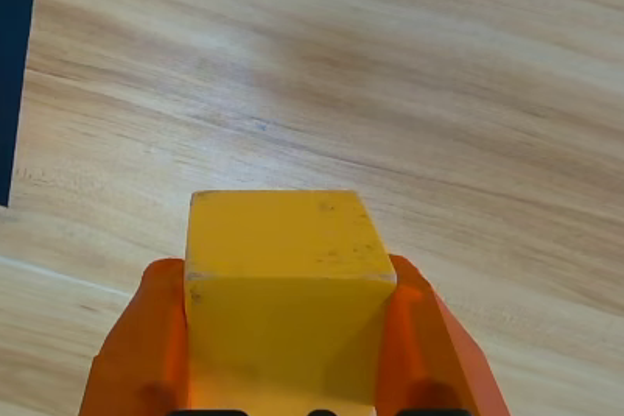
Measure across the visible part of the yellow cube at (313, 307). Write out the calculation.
Actual span ≈ 4.0 cm
Opposite edges: (185, 307), (385, 307)
Span in pixels = 385 − 185 = 200 px
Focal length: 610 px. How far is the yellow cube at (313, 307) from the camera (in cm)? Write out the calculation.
Depth = focal length × actual span ÷ span in pixels = 610 × 4.0 ÷ 200 = 12.2 cm
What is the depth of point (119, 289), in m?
0.303
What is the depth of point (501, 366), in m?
0.302
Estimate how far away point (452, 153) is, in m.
0.260
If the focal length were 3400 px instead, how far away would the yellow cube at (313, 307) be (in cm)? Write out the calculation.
Depth = focal length × actual span ÷ span in pixels = 3400 × 4.0 ÷ 200 = 68.0 cm
